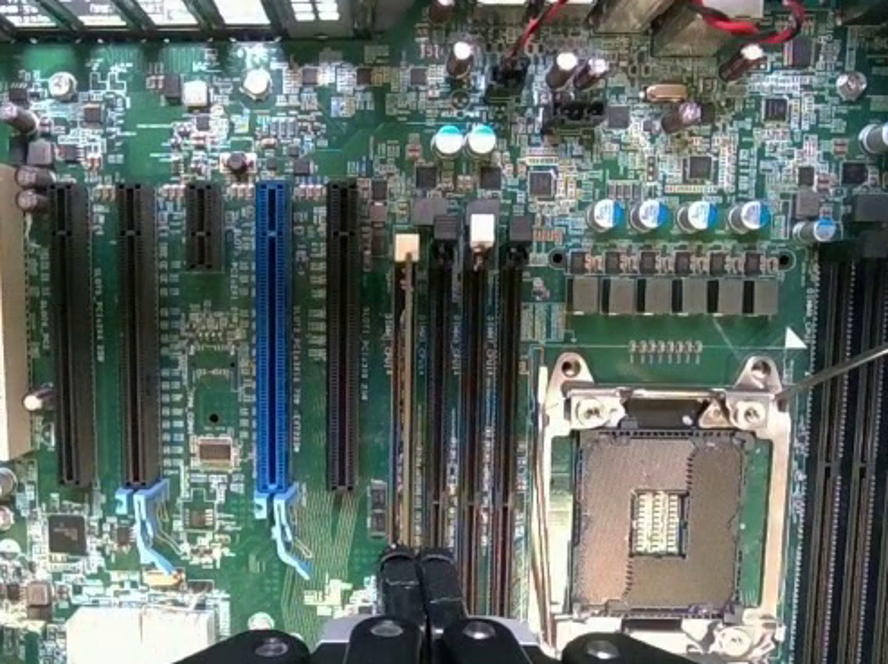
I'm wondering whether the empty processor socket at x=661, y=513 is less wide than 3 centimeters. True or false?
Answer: false
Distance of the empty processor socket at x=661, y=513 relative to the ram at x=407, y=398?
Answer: roughly 8.5 centimeters
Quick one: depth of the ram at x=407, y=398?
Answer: roughly 21.1 centimeters
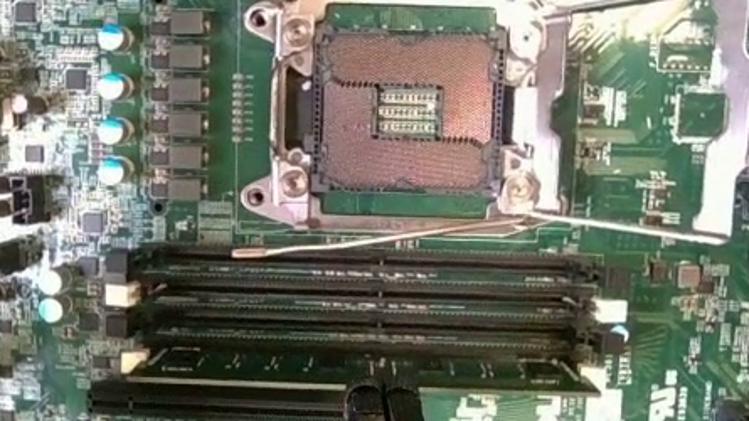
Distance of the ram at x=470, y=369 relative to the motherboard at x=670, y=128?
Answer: roughly 9.7 centimeters
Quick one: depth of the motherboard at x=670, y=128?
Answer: roughly 20.5 centimeters
